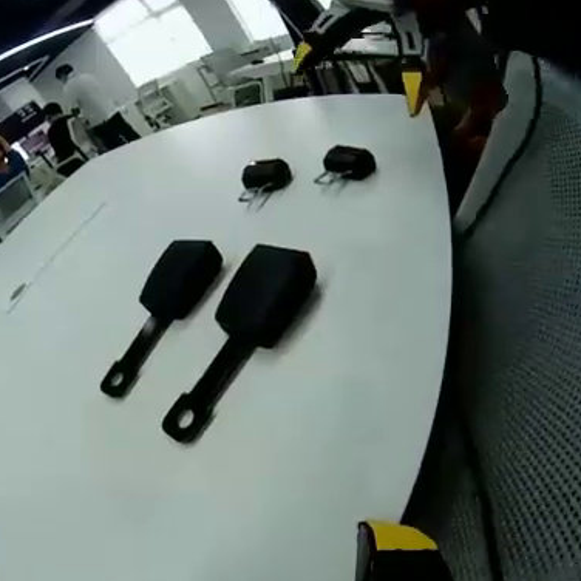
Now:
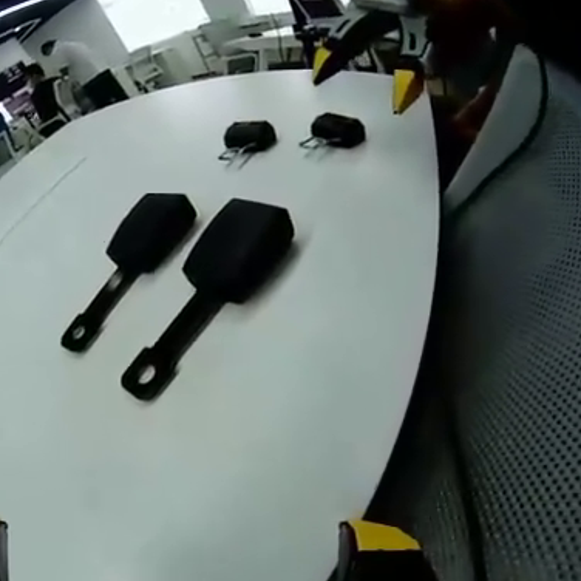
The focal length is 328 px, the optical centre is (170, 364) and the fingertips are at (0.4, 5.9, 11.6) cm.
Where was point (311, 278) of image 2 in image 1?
[334, 320]
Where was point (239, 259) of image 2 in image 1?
[267, 306]
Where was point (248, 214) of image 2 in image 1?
[272, 260]
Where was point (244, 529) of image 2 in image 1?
[279, 559]
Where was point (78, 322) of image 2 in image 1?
[115, 368]
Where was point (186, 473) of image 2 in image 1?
[225, 511]
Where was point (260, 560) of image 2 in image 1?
out of view
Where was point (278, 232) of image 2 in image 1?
[302, 276]
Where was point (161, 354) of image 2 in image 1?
[198, 399]
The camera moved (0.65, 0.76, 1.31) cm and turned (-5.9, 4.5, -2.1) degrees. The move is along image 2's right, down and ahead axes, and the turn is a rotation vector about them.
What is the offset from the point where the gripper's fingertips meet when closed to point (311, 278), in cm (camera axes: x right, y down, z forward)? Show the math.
Match in image 1: (334, 320)
Lens distortion: too large to triangulate
Depth by eye ≈ 19.3 cm
Right of the camera ≈ 9.1 cm
Down from the camera ≈ -5.6 cm
From the fingertips = (right, down, depth) - fingertips = (9.1, -5.6, 19.3) - (0.4, 5.9, 11.6) = (8.7, -11.5, 7.7) cm
If I closed now, would that point be between the fingertips? no
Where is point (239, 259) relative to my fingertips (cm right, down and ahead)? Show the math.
Match in image 1: (267, 306)
Lens distortion: too large to triangulate
Depth by eye ≈ 19.0 cm
Right of the camera ≈ 4.2 cm
Down from the camera ≈ -6.4 cm
From the fingertips = (right, down, depth) - fingertips = (4.2, -6.4, 19.0) - (0.4, 5.9, 11.6) = (3.8, -12.3, 7.4) cm
If I closed now, would that point be between the fingertips? no
